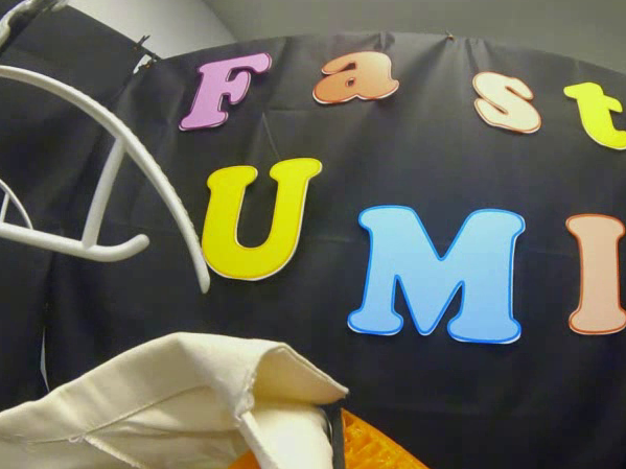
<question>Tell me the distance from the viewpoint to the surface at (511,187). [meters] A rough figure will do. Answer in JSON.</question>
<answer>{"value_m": 0.60}</answer>
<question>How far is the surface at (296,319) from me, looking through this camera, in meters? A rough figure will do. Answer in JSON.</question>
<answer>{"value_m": 0.61}</answer>
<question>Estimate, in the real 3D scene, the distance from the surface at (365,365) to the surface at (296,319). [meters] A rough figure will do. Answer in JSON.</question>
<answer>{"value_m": 0.16}</answer>
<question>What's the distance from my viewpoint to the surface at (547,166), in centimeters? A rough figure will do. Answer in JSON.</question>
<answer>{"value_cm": 59}</answer>
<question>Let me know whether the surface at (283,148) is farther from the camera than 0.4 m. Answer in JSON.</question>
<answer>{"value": true}</answer>
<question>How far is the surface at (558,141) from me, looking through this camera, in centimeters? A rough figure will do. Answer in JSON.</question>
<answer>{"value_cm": 60}</answer>
